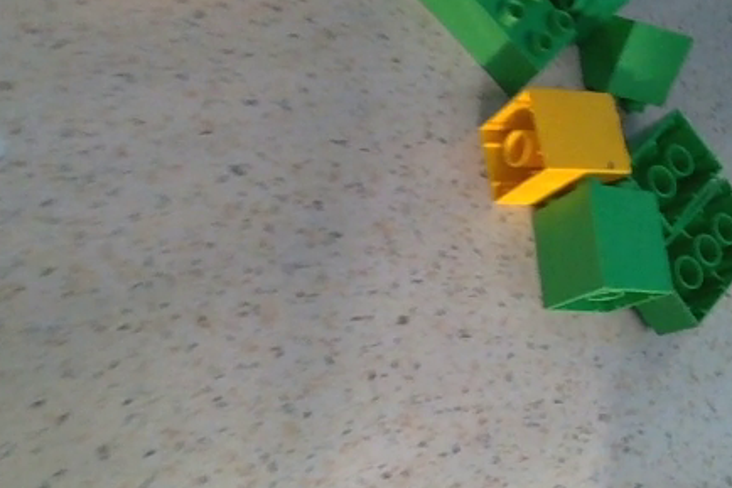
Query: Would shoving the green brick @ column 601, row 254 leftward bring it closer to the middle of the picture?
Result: yes
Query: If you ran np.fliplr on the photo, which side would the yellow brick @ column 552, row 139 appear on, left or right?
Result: left
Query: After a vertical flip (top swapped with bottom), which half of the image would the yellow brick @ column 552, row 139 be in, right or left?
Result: right
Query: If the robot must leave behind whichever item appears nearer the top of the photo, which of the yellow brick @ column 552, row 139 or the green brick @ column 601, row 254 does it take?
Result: the green brick
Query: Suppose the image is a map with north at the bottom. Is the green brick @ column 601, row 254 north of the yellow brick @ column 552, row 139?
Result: yes
